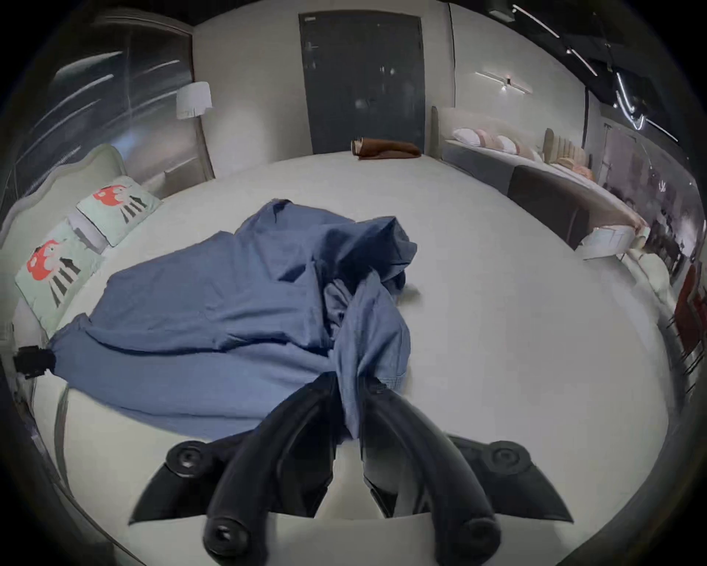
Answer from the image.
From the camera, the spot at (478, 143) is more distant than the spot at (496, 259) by 147.0 centimeters.
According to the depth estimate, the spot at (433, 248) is 27.2 centimeters from the camera.
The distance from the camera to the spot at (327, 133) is 209.2 centimeters.
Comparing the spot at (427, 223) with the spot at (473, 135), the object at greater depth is the spot at (473, 135).
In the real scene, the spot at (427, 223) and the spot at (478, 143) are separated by 239.8 centimeters, point to point.
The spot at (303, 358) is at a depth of 14.3 centimeters.
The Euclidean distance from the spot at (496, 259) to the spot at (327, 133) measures 261.4 centimeters.
